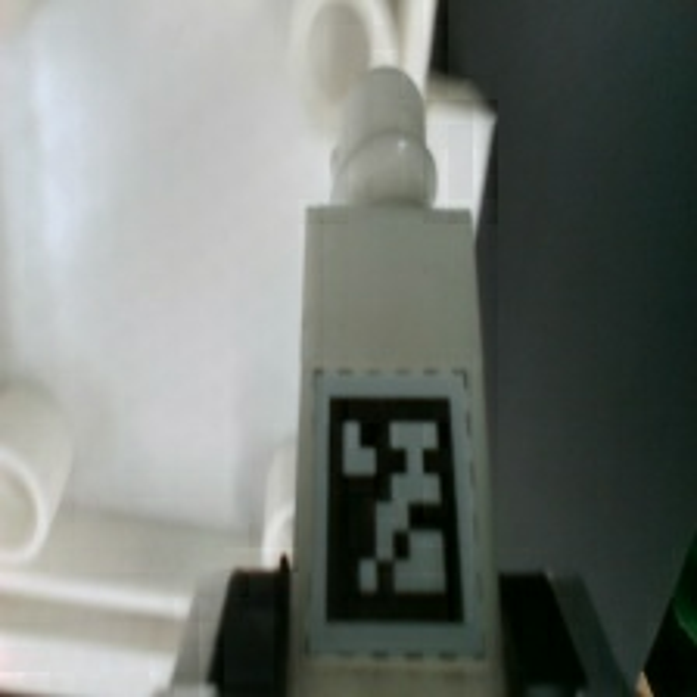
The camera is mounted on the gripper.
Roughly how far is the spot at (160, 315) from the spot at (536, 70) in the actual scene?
15 centimetres

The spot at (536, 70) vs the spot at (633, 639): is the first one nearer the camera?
Yes

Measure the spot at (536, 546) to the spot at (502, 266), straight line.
9 centimetres

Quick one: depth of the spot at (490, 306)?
21 centimetres

